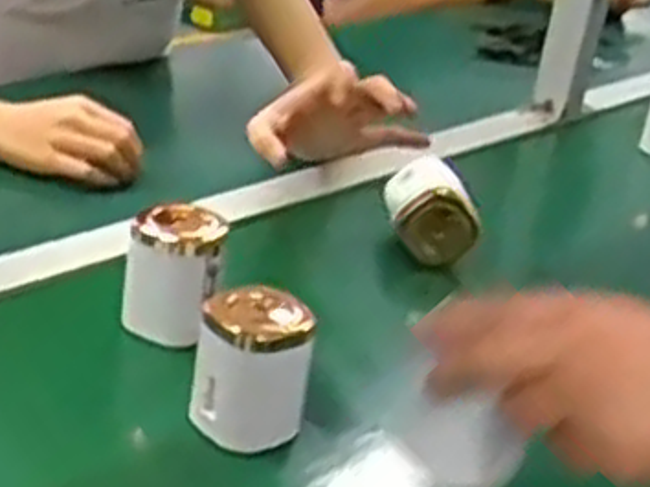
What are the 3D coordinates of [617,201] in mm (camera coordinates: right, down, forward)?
(262, -38, 1165)

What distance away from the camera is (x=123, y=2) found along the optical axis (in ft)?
3.822

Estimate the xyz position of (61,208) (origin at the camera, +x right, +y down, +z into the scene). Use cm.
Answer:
(-20.7, -2.8, 97.2)

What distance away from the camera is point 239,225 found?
956 millimetres

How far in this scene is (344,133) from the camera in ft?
2.838

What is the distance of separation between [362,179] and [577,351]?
0.487 metres

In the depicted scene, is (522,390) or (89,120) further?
(89,120)

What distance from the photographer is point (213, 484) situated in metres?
0.676

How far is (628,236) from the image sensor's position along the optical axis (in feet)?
3.806

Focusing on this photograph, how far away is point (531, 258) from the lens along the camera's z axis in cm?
124.6

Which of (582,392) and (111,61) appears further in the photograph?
(111,61)

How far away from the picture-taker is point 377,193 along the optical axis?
38.57 inches

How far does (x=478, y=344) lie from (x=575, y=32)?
29.28 inches

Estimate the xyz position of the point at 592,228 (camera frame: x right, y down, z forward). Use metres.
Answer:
(0.244, -0.013, 1.188)

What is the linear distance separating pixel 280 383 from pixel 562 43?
2.247 feet

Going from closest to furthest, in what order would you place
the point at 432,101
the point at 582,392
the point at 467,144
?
the point at 582,392, the point at 467,144, the point at 432,101

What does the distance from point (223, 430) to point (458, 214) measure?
30.2 cm

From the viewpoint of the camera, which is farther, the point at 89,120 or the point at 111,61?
the point at 111,61

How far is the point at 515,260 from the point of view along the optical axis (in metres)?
1.253

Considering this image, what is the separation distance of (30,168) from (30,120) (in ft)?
0.128

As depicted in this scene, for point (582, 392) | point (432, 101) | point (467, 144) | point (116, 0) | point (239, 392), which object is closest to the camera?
point (582, 392)

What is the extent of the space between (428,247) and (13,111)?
33.1 cm

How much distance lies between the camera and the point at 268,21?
45.66 inches
